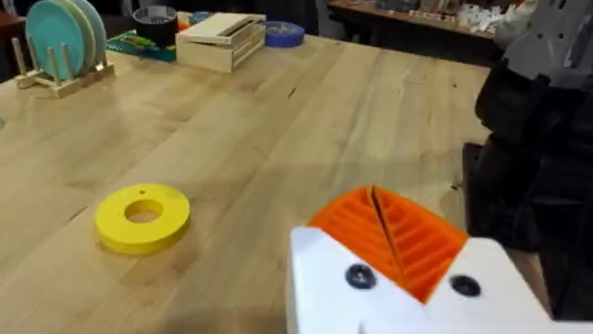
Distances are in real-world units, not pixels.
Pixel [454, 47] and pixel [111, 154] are 2047 millimetres apart.
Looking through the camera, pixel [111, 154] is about 485 millimetres away.
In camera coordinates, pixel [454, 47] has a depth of 2141 millimetres.
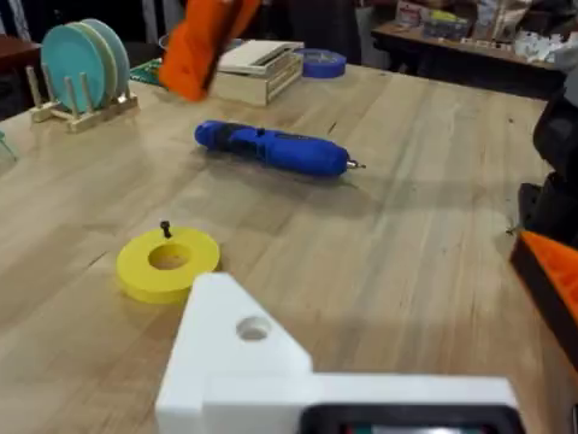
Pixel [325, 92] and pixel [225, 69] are 195 millimetres apart.
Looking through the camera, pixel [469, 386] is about 108 millimetres away.
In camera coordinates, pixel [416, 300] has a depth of 391 millimetres.
